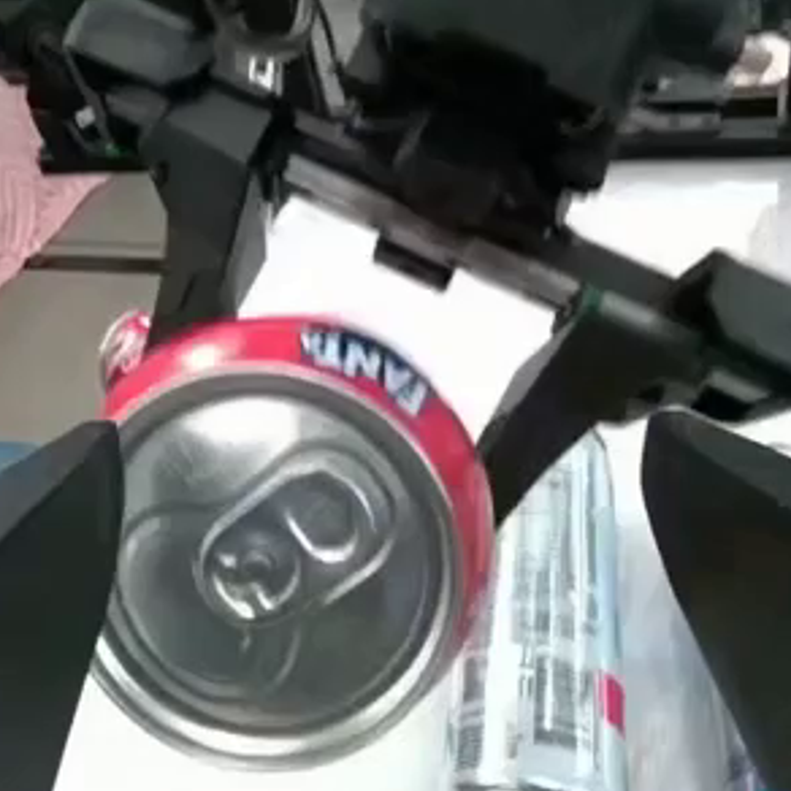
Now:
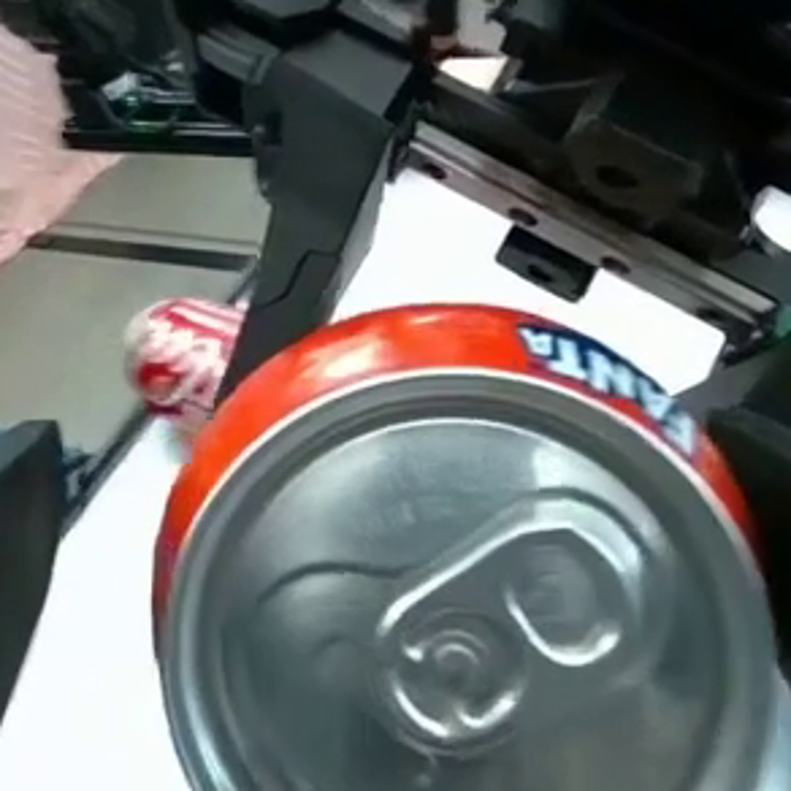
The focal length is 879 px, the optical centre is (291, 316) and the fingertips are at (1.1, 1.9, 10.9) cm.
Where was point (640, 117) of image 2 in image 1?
[448, 148]
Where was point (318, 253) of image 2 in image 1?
[205, 271]
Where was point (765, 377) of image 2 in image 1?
[562, 345]
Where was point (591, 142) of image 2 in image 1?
[414, 168]
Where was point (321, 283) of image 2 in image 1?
[211, 295]
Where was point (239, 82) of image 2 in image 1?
[139, 133]
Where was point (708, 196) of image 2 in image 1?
[517, 204]
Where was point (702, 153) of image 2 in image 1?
[497, 172]
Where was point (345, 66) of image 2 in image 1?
[217, 118]
